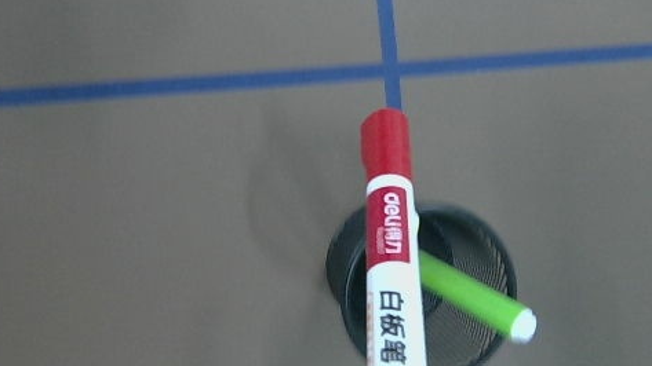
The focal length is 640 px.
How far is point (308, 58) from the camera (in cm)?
40.1
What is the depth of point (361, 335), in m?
0.32
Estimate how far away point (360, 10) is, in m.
0.41
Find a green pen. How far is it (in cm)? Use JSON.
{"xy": [503, 314], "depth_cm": 30.7}
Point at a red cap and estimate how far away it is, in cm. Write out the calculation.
Location: (385, 135)
Edge pixels: (362, 145), (409, 142)
Size in pixels = sqrt((409 - 362)^2 + (145 - 142)^2) = 47 px
Physical size: about 1.6 cm
Distance from the camera = focal length * physical size / size in pixels = 640 * 1.6 / 47 = 21.8 cm
